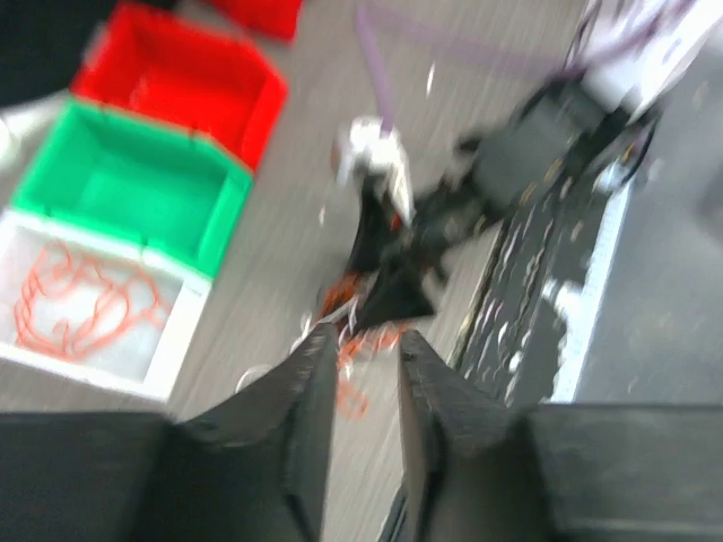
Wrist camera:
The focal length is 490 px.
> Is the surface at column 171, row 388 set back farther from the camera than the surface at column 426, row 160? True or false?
false
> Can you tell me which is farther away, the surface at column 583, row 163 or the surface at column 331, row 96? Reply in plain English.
Ranking the surface at column 583, row 163 and the surface at column 331, row 96 by depth, the farther comes out as the surface at column 331, row 96.
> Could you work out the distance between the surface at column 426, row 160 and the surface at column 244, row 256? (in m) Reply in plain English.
Straight-line distance, the surface at column 426, row 160 to the surface at column 244, row 256: 0.242 m.
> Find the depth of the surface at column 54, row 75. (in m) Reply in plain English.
The range from the camera to the surface at column 54, row 75 is 0.532 m.
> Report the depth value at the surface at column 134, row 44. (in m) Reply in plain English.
The surface at column 134, row 44 appears at a camera distance of 0.529 m.
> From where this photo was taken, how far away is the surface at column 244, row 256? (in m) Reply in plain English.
The estimated depth of the surface at column 244, row 256 from the camera is 0.527 m.
